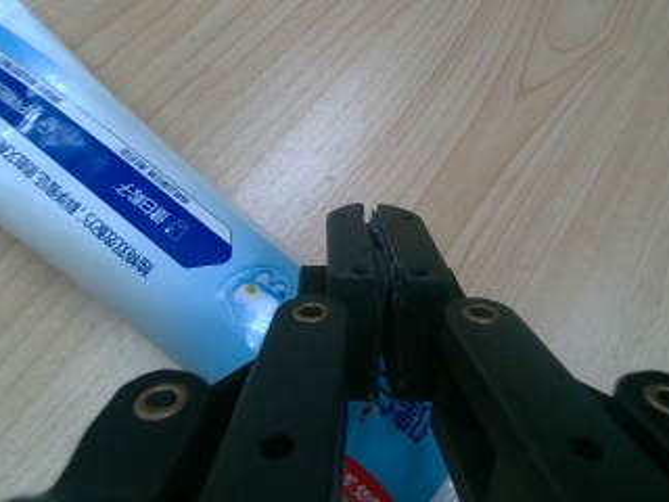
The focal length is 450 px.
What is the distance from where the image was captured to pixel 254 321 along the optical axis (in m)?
0.10

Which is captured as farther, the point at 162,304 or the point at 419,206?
the point at 419,206

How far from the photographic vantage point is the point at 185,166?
0.13 meters

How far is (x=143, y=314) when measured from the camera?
0.395ft

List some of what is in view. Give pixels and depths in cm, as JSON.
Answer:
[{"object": "tube", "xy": [86, 189], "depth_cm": 12.1}]

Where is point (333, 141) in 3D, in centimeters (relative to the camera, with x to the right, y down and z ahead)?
(0.0, -3.7, 15.3)

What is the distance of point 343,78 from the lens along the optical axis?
16.2 cm

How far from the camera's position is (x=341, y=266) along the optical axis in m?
0.09

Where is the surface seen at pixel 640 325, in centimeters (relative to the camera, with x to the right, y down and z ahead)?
(10.1, 2.4, 14.7)

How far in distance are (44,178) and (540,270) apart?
15.0 centimetres

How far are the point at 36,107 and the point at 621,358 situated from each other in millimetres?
190

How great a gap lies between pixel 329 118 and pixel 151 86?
2.37 inches

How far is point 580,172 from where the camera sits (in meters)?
0.16

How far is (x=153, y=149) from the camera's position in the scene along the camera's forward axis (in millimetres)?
132

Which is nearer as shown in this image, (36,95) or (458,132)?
(36,95)

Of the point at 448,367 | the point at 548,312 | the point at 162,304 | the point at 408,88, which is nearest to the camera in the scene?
the point at 448,367

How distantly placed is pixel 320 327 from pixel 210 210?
68 millimetres

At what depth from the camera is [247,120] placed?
152 millimetres
